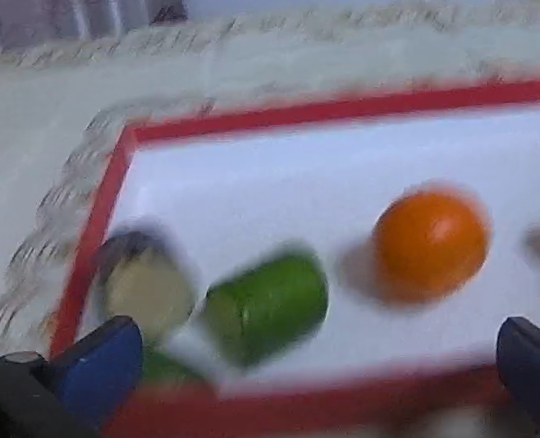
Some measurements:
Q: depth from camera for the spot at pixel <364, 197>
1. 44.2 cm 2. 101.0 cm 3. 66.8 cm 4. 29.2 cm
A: 4
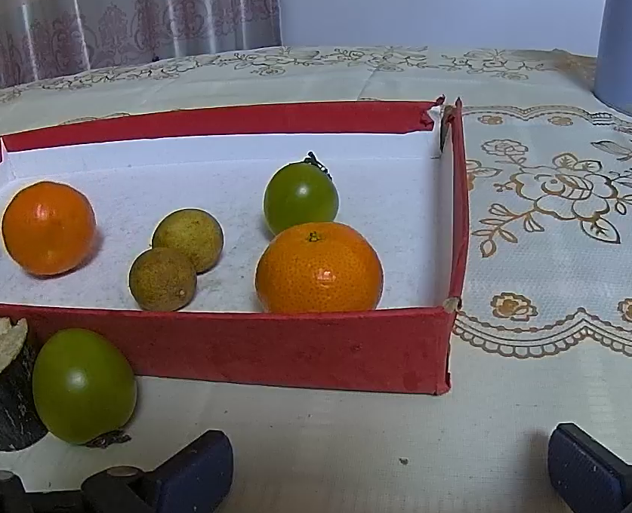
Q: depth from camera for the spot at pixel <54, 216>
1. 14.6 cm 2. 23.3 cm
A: 2
